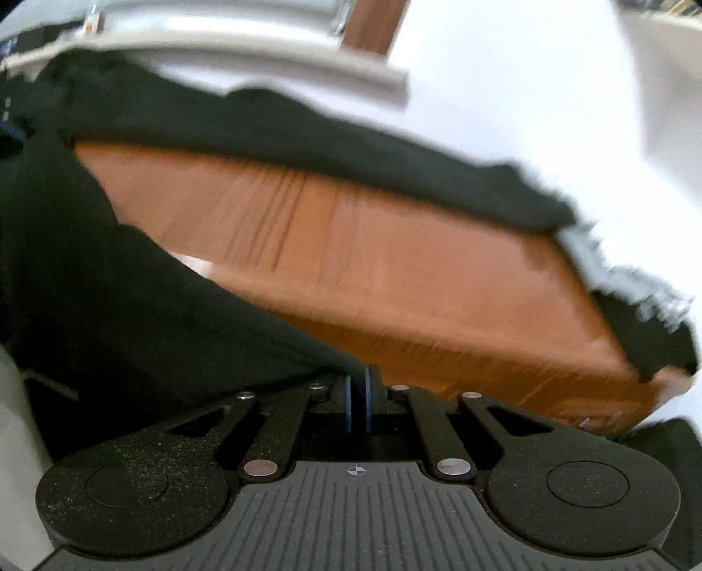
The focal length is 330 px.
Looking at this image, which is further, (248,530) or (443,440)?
(443,440)

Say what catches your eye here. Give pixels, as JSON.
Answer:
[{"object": "table", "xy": [395, 264]}, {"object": "black cloth", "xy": [131, 286]}]

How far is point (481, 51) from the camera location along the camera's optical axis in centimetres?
35.9

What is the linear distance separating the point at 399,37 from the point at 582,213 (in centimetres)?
42.2

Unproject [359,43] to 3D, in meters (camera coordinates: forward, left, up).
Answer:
(0.374, -0.001, 0.381)

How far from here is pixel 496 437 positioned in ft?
0.217

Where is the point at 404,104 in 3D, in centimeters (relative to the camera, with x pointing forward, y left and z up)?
(43.2, -6.9, 29.9)

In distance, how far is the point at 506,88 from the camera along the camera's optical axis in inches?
15.53

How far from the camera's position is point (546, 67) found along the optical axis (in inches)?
13.94

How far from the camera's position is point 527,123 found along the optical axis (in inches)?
16.84

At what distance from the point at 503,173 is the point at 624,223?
221 millimetres

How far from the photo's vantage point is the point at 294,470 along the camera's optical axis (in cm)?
5.7

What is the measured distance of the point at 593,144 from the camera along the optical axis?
1.402 ft

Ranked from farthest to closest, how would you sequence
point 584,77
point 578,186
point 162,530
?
point 578,186 → point 584,77 → point 162,530

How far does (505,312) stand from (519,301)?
0.028m

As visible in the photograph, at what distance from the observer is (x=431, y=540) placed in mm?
41

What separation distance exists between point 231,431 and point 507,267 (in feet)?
1.000

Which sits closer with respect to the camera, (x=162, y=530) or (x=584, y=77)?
(x=162, y=530)
